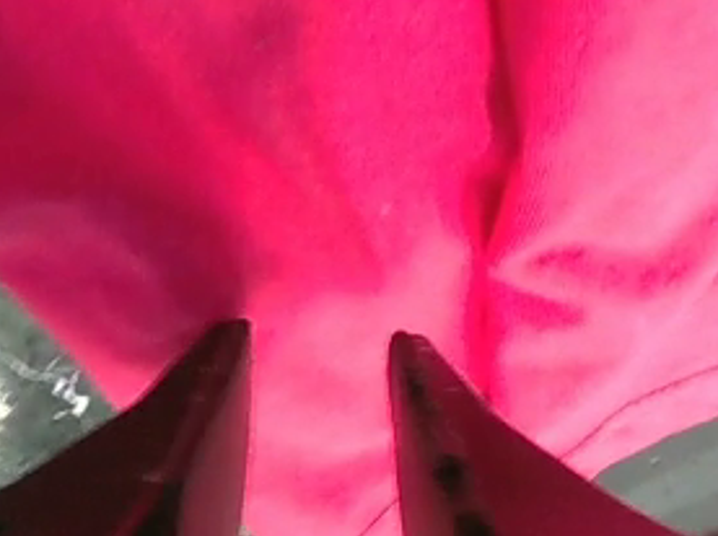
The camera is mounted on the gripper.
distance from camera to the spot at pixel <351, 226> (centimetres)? Depth: 14.9 cm.
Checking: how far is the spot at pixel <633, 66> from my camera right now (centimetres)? It's 13.0 cm away.
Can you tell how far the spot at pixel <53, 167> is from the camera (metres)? Roughly 0.122 m from the viewpoint.
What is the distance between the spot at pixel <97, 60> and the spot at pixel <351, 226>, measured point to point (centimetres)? I get 4.9 cm.
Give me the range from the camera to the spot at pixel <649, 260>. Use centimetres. The depth is 16.3 cm.
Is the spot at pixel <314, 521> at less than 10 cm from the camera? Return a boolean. false
